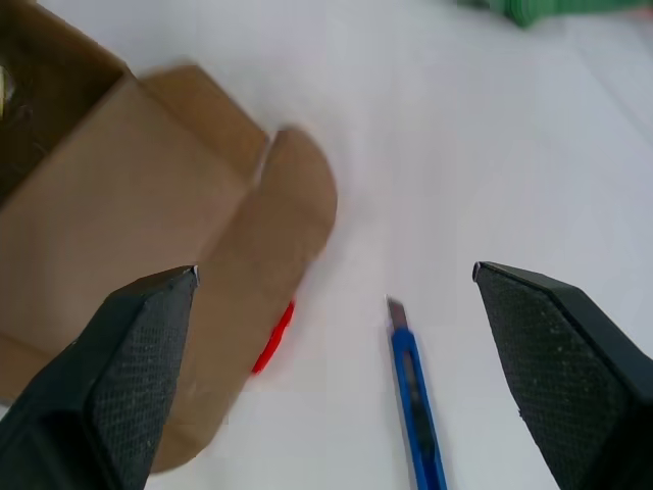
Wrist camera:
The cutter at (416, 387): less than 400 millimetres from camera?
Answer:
Yes.
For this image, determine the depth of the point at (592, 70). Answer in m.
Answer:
I'd say 0.339 metres.
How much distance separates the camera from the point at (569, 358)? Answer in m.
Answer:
Around 0.067 metres.
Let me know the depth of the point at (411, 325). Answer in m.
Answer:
Close to 0.232 metres.
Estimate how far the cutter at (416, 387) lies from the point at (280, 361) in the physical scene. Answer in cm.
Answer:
I get 7.4 centimetres.
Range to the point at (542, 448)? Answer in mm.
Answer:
75 millimetres.
